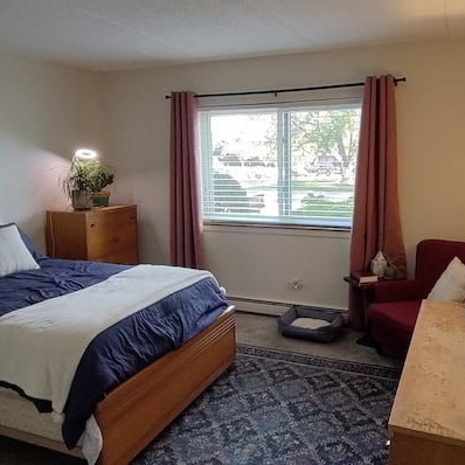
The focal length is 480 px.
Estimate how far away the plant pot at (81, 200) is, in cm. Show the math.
Endpoints: (70, 197), (93, 197)
Physical size: about 21.5 cm
Apparent size = 93 - 70 = 23 px
Depth = focal length * physical size / apparent size = 480 * 21.5 / 23 = 448.7 cm
